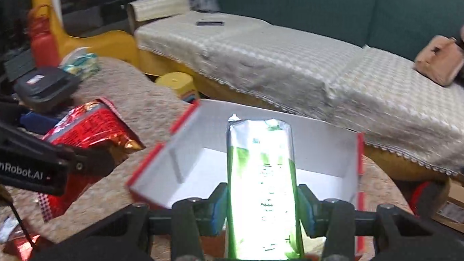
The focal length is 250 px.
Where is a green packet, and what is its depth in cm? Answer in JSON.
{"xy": [264, 227], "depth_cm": 12.2}
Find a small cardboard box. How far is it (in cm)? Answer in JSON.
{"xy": [462, 204], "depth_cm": 63.5}
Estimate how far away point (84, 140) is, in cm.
14.6
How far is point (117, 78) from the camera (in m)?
0.702
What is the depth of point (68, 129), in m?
0.148
